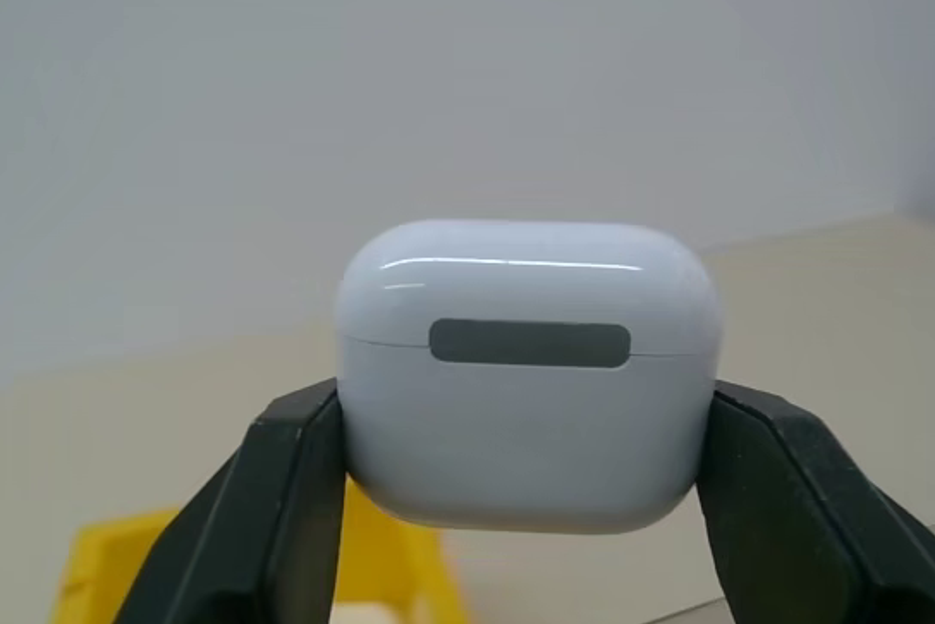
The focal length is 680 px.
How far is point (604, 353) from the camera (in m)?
0.08
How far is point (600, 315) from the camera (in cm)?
8.1
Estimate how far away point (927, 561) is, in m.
0.06
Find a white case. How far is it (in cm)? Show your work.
Location: (528, 375)
Opposite edges: (338, 369), (714, 383)
Apparent size = √((714 − 338)² + (383 − 369)²) = 376 px
True size ≈ 4.8 cm
Depth = focal length × true size ÷ apparent size = 680 × 4.8 ÷ 376 = 8.7 cm
